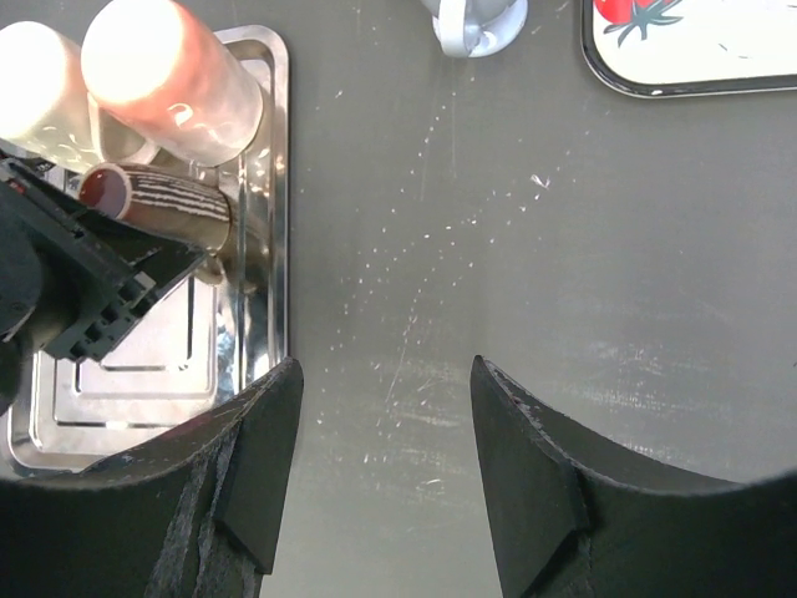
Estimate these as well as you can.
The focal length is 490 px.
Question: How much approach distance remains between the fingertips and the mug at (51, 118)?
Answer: 22.4 centimeters.

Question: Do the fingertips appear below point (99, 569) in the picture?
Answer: Nope.

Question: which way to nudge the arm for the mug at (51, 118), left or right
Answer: Left.

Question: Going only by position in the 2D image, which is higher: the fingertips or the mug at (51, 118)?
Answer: The mug at (51, 118).

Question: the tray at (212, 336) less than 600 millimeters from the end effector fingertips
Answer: Yep.

